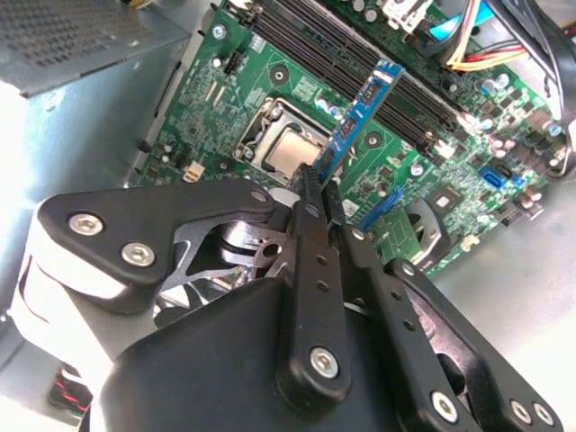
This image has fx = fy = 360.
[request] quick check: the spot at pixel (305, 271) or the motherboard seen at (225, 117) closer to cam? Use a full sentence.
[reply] The nearer to the camera, of the spot at pixel (305, 271) and the motherboard seen at (225, 117), is the spot at pixel (305, 271).
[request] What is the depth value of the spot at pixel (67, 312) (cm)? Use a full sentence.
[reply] The depth of the spot at pixel (67, 312) is 7.0 cm.
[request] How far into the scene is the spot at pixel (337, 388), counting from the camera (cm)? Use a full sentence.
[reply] The spot at pixel (337, 388) sits 6.2 cm from the camera.
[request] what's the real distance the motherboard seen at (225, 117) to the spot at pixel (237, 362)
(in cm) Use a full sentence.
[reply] The vector from the motherboard seen at (225, 117) to the spot at pixel (237, 362) has a length of 19.6 cm.
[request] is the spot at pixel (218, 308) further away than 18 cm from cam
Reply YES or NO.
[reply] NO
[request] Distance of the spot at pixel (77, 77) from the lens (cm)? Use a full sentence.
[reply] The depth of the spot at pixel (77, 77) is 11.5 cm.
